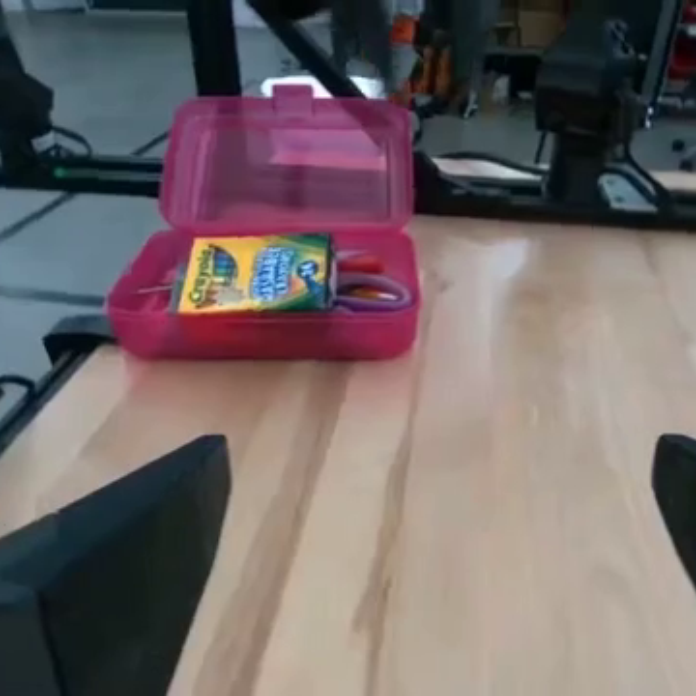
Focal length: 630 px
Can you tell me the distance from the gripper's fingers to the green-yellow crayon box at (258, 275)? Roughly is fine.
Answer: My estimate: 13 inches.
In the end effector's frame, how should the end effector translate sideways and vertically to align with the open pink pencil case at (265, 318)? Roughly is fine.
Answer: In the gripper's frame, pointing the fingers straight at the open pink pencil case at (265, 318) calls for a shift of 3 inches to the left and 3 inches down.
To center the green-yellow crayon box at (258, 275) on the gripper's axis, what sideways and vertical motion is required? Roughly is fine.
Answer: Go 4 inches to the left and 2 inches down.
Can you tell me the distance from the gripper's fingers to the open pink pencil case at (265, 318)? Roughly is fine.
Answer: My estimate: 12 inches.
